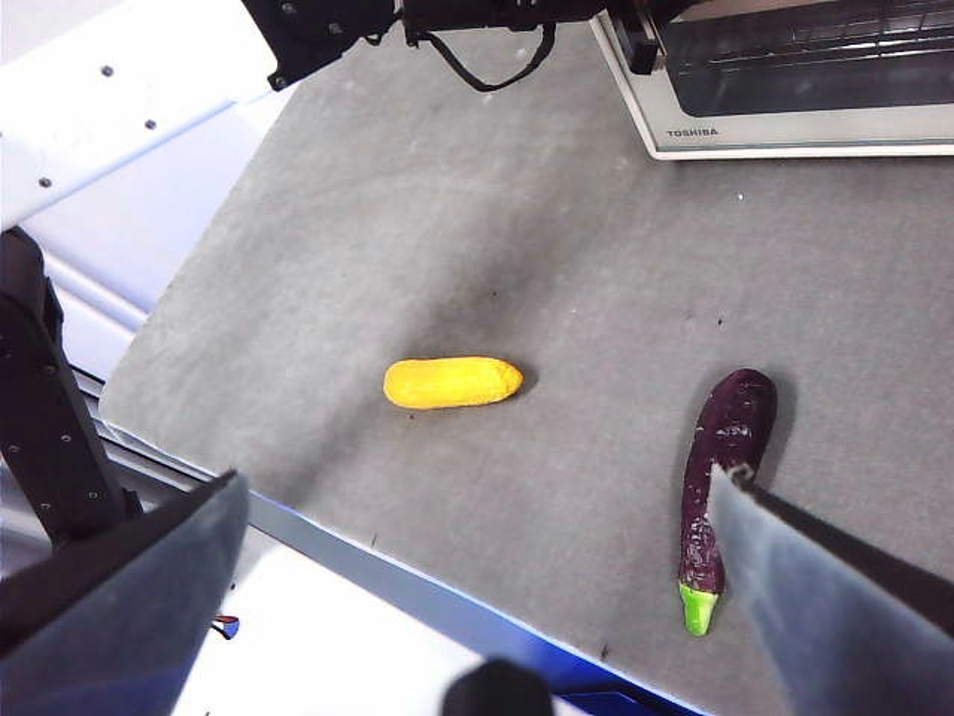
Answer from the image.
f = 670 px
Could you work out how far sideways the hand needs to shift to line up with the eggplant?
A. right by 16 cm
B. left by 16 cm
A. right by 16 cm
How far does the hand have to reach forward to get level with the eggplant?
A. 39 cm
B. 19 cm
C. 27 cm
C. 27 cm
